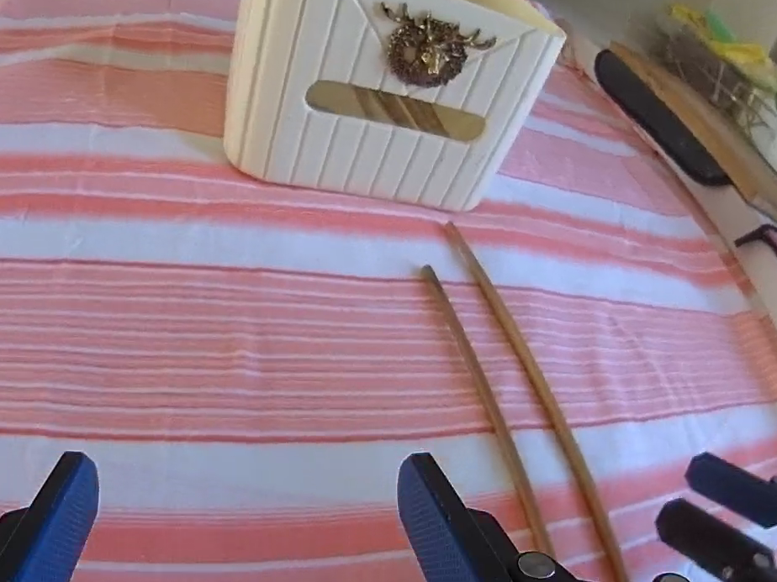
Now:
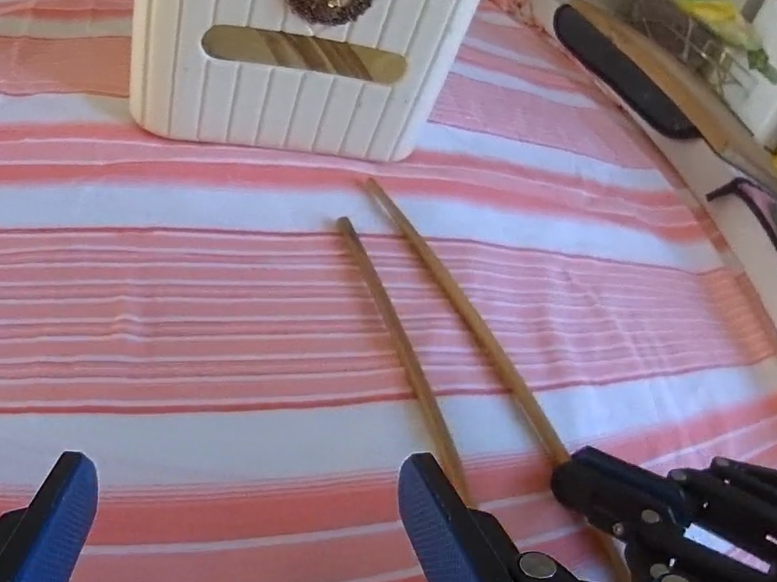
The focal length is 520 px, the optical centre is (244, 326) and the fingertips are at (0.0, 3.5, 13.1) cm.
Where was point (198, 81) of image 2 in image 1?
[298, 131]
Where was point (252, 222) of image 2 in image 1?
[347, 267]
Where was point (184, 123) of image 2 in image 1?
[280, 167]
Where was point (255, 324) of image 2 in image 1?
[356, 364]
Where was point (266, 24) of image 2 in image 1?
[366, 83]
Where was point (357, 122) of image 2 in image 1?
[437, 175]
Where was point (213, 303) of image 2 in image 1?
[318, 343]
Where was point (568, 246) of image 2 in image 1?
[613, 293]
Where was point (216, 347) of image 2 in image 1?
[323, 383]
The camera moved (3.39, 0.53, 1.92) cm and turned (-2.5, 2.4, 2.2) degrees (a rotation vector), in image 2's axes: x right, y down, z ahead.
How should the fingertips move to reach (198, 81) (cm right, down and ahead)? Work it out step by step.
Match in image 1: (298, 131)
Lens distortion: too large to triangulate
Depth ~ 22.2 cm
Right of the camera ~ -2.2 cm
Down from the camera ~ -11.4 cm
Offset = (right, down, depth) - fingertips = (-2.2, -11.4, 22.2) - (0.0, 3.5, 13.1) = (-2.2, -14.9, 9.1) cm
Between the fingers? no
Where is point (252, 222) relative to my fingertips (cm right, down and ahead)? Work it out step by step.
Match in image 1: (347, 267)
Lens distortion: small
Corrected for the turn = (347, 267) rotated by (2.5, -2.4, -2.2) degrees = (322, 241)
Disparity in x = 322 - 252 = 70 px
Pixels from centre = 322 - 244 = 78 px
Depth = (focal length * move right - pixels from centre * move ahead) / disparity = (520 * 3.39 - 78 * 1.92) / 70 = (1762.8 - 149.76) / 70 = 1613.04 / 70 = 23.0 cm
Right of the camera = (x - centre x) * depth / focal length = (252 - 244) * 23.0 / 520 = 0.4 cm
Down from the camera = (y - centre y) * depth / focal length = (222 - 326) * 23.0 / 520 = -4.6 cm
Offset = (right, down, depth) - fingertips = (0.4, -4.6, 23.0) - (0.0, 3.5, 13.1) = (0.4, -8.1, 9.9) cm
Between the fingers? no
